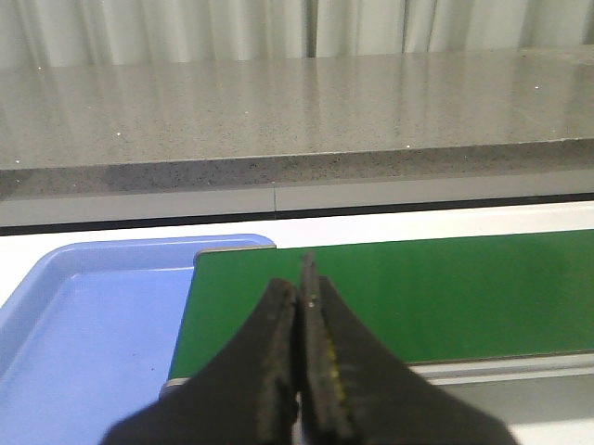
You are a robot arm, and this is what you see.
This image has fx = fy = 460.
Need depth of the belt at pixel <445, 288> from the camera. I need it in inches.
Approximately 14.8 inches.
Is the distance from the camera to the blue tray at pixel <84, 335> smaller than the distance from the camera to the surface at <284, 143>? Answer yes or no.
yes
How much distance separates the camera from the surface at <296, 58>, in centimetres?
101.7 centimetres, roughly.
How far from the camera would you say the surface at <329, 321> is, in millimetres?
Its depth is about 89 millimetres.
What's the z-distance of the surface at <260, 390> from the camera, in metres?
Roughly 0.063 metres.
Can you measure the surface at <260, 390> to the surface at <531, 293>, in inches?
About 14.4 inches.
